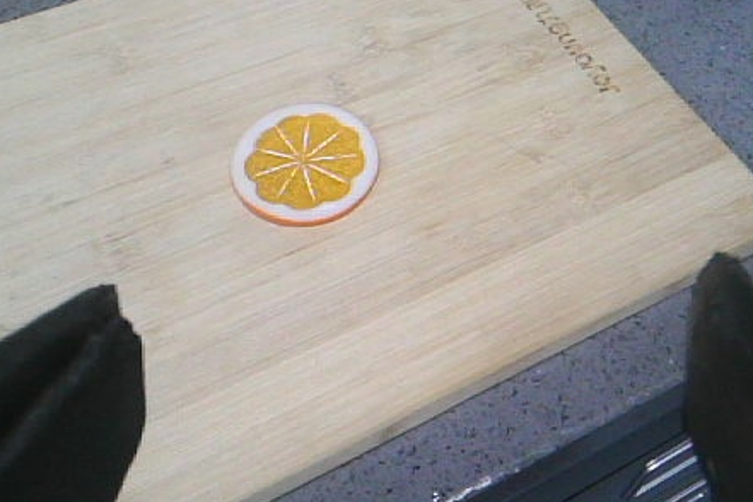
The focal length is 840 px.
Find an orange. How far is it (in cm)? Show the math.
Pixel: (306, 164)
Endpoints: (233, 164), (378, 164)
Size in pixels = 378 - 233 = 145 px
Actual size ≈ 5.6 cm
Depth = focal length * actual size / size in pixels = 840 * 5.6 / 145 = 32.4 cm
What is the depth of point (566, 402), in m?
0.288
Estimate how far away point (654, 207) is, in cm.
32.4
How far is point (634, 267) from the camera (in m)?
0.309
